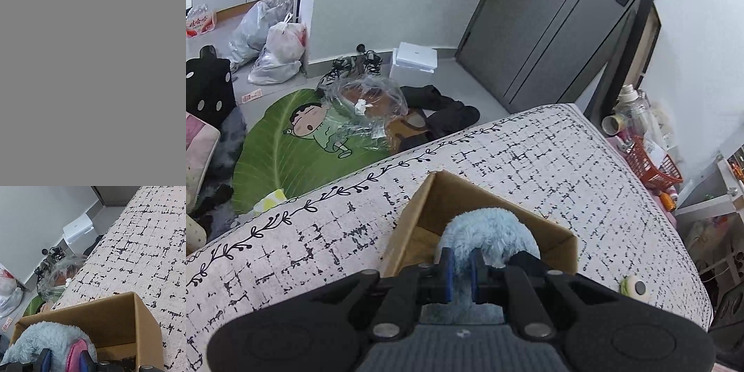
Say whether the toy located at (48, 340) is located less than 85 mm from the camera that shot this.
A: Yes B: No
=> B: No
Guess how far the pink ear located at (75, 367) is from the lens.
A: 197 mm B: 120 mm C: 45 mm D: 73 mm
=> B: 120 mm
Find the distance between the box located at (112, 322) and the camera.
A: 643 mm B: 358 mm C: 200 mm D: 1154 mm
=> C: 200 mm
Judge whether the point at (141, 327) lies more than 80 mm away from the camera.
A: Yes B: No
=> A: Yes
